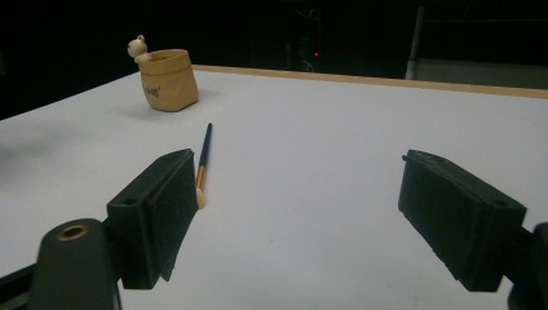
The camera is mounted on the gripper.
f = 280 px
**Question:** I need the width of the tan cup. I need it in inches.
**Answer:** Roughly 3.0 in.

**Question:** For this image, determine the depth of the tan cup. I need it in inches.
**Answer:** Roughly 15.8 in.

